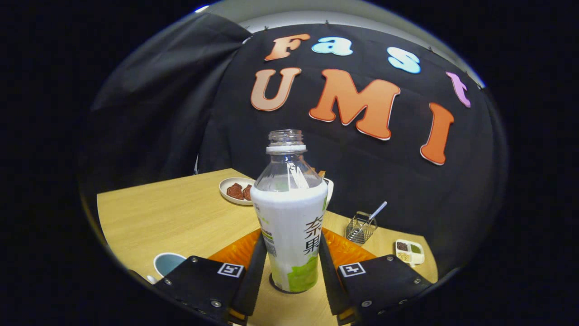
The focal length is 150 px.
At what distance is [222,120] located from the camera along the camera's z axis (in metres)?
0.804

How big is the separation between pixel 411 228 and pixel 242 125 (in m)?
1.028

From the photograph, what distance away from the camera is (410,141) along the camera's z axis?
1.356ft

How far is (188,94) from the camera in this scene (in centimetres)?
63.7

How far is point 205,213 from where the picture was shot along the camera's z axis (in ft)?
1.197

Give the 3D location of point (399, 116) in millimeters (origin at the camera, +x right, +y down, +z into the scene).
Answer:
(396, -224, 412)

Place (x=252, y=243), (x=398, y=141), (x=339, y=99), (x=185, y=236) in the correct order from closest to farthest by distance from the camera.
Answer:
(x=252, y=243), (x=185, y=236), (x=398, y=141), (x=339, y=99)

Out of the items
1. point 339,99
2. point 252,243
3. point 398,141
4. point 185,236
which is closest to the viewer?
point 252,243

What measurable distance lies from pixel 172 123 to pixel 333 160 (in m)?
0.940

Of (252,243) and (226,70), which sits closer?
(252,243)

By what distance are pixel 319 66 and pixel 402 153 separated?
548mm

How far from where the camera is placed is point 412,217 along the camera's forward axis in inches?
17.34

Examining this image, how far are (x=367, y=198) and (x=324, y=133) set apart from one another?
0.334 meters

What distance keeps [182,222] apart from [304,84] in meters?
0.725

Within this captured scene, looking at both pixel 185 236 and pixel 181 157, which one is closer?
pixel 185 236

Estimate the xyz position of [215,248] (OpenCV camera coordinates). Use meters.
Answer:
(-0.175, 0.208, 0.255)

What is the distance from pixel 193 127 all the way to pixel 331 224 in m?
1.000

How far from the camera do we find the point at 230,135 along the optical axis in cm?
79.2

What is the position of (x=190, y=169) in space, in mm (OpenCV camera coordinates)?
(-735, 2, 876)

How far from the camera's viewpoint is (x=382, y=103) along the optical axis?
42.7 centimetres

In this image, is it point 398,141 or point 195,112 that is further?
point 195,112

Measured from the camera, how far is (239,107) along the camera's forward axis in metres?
0.728

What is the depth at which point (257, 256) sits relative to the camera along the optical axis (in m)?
0.091
